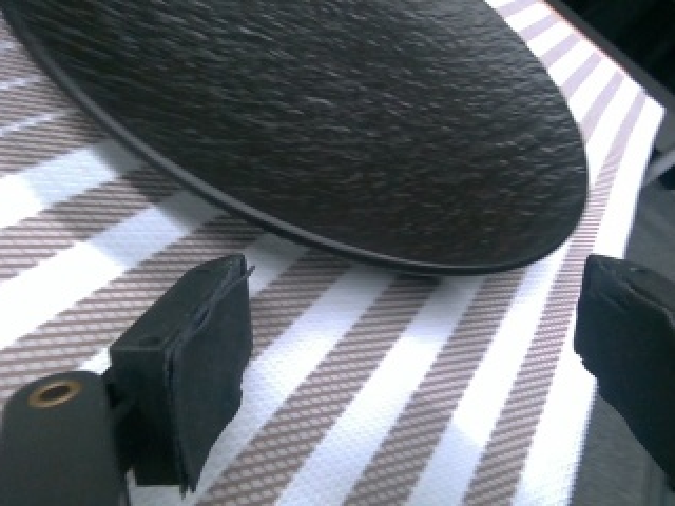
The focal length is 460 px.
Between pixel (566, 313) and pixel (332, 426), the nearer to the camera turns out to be pixel (332, 426).
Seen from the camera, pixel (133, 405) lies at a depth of 2.5 inches.
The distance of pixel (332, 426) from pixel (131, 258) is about 2.4 inches.
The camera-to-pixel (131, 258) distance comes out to 4.3 inches.
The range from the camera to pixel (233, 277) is 3.3 inches.
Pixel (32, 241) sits 4.1 inches from the camera.
